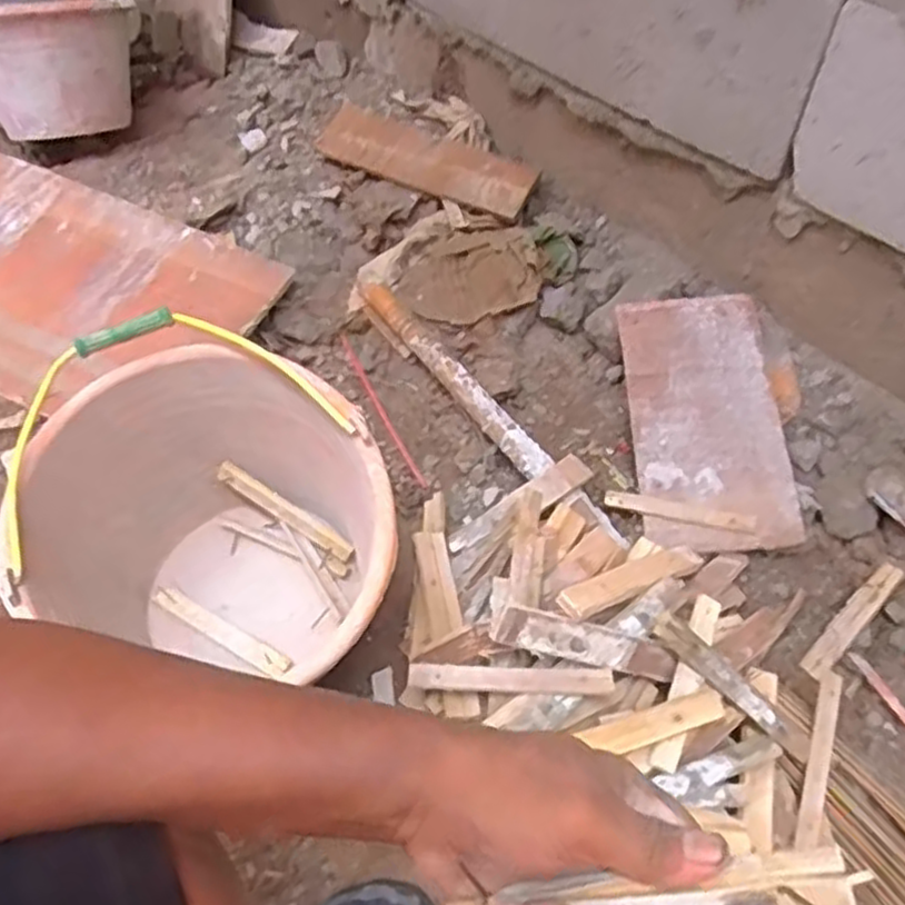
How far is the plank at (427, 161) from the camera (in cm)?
111.3
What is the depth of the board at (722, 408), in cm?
89.8
